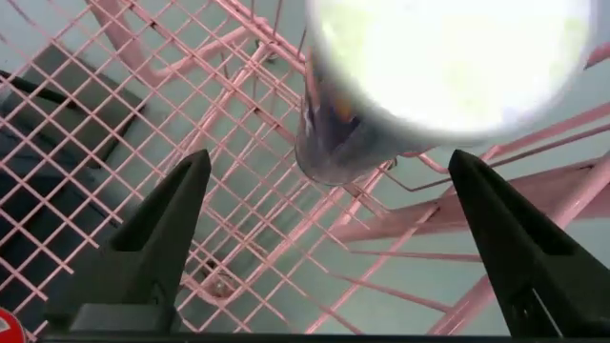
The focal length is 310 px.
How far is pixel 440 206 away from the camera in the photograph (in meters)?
0.21

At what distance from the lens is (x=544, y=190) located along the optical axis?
0.429 ft

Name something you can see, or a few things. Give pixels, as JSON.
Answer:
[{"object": "can", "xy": [448, 57]}]

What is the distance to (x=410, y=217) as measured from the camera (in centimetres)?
23.9

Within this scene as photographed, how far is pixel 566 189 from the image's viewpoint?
0.12 meters

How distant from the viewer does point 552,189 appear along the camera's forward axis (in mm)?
128
